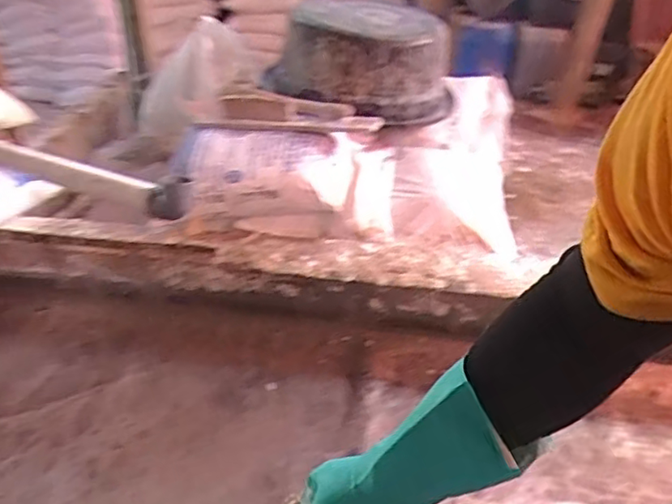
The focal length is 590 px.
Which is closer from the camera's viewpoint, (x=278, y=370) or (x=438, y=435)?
(x=438, y=435)

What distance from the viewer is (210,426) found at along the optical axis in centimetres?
140.2

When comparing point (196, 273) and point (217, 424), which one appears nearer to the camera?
point (217, 424)

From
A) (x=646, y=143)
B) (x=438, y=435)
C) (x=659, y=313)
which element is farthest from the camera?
(x=438, y=435)

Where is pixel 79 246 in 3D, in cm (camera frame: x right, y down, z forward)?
(-70.9, -1.5, 157.2)

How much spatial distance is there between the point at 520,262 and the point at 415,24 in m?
0.834

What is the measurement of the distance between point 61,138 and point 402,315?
156.3cm

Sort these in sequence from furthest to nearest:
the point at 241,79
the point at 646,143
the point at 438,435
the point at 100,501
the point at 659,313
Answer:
1. the point at 241,79
2. the point at 100,501
3. the point at 438,435
4. the point at 659,313
5. the point at 646,143

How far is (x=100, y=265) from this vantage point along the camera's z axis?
5.242ft

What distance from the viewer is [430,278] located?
4.995 feet

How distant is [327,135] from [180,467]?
37.31 inches

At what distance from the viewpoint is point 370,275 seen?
1532 mm

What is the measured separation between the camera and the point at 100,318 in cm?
165.6

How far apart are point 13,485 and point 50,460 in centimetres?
9.1

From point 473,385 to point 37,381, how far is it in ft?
4.991

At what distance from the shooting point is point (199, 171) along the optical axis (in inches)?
62.20

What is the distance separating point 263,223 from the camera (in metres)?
1.631

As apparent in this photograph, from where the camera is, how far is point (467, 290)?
1.506m

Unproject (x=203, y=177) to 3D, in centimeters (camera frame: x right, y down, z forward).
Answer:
(-35.9, -20.2, 157.2)

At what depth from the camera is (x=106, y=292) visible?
5.376 ft

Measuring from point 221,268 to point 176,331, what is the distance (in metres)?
0.256

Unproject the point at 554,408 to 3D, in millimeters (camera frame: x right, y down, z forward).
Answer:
(171, 124, 477)

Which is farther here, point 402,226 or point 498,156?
point 498,156
